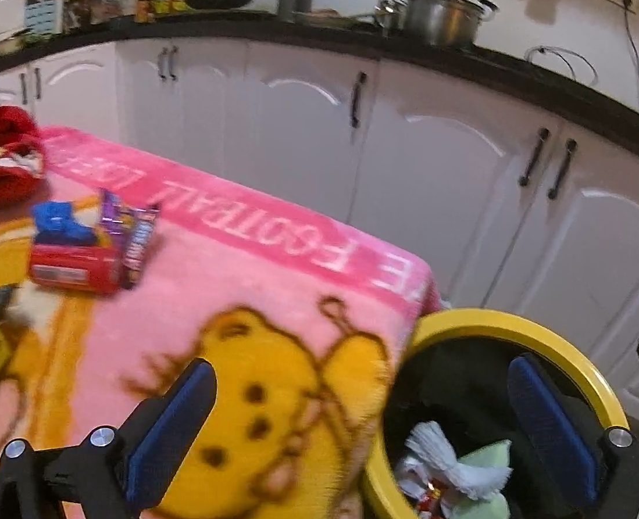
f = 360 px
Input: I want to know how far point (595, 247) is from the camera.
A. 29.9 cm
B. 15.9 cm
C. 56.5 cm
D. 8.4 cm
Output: C. 56.5 cm
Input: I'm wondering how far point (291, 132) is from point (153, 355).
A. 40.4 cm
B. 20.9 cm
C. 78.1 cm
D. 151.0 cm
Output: C. 78.1 cm
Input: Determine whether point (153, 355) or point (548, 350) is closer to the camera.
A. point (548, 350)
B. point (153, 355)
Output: B. point (153, 355)
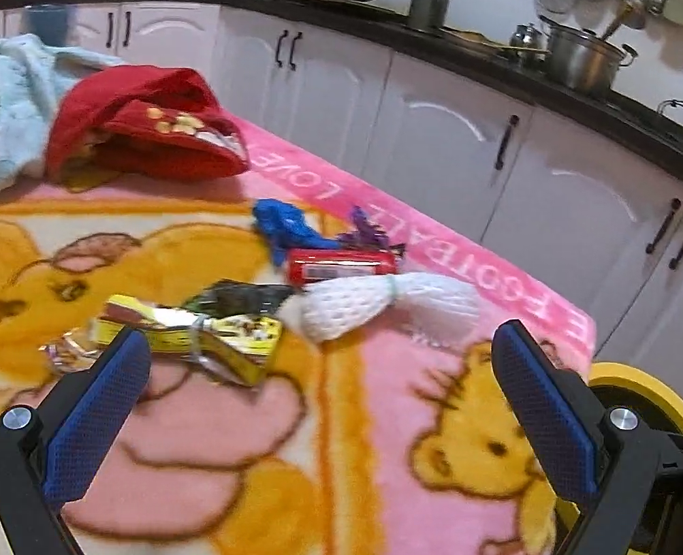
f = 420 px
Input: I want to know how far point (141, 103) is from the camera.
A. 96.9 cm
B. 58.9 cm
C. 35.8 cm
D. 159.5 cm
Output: C. 35.8 cm
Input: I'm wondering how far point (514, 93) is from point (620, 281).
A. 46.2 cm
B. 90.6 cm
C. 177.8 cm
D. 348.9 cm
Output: A. 46.2 cm
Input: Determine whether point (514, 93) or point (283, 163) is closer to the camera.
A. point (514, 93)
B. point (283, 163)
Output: B. point (283, 163)
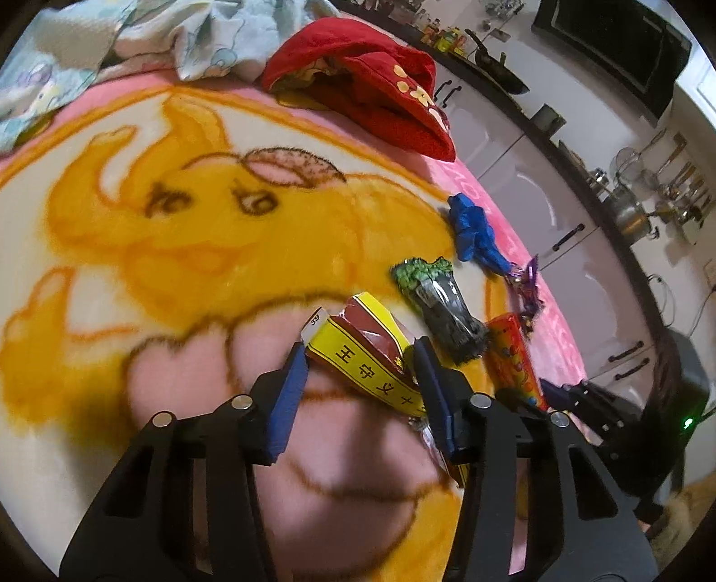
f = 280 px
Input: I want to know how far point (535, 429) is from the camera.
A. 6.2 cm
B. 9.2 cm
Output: A. 6.2 cm
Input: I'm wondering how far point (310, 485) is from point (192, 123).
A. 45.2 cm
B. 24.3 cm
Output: B. 24.3 cm
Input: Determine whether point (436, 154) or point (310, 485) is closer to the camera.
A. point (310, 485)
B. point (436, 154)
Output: A. point (310, 485)
